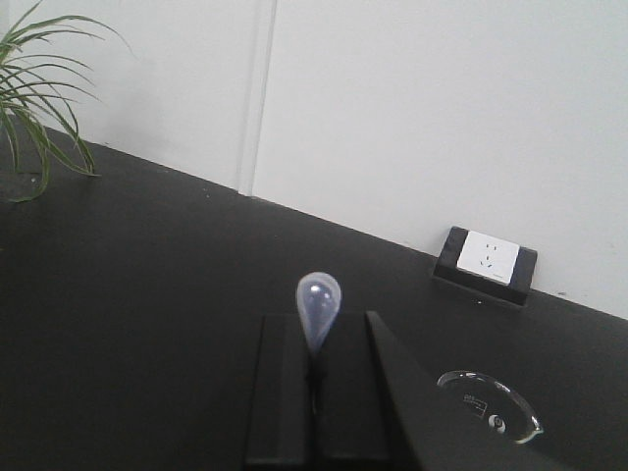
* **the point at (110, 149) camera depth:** 117 centimetres
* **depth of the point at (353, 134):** 92 centimetres
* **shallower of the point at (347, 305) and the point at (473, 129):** the point at (347, 305)
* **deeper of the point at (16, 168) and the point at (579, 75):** the point at (16, 168)
